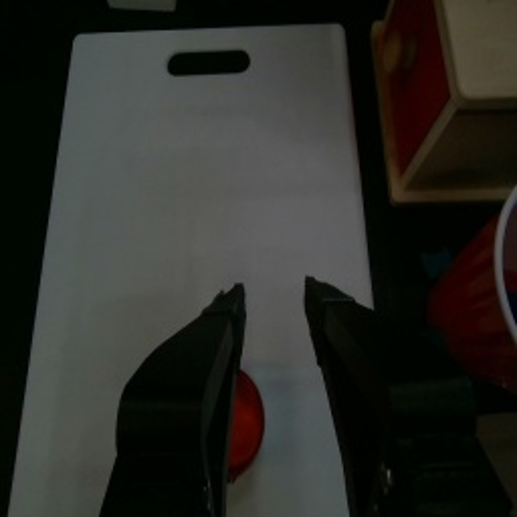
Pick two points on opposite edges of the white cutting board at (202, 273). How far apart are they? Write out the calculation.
Physical size ≈ 25.0 cm
Edges: (44, 254), (373, 295)
Size in pixels = √((373 − 44)² + (295 − 254)²) = 332 px
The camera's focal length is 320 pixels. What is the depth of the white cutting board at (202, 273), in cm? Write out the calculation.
Depth = focal length × physical size ÷ size in pixels = 320 × 25.0 ÷ 332 = 24.1 cm
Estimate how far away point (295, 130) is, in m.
0.26
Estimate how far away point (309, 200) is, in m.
0.25
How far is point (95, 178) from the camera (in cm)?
25.3
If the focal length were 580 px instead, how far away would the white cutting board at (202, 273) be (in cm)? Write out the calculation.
Depth = focal length × physical size ÷ size in pixels = 580 × 25.0 ÷ 332 = 43.7 cm
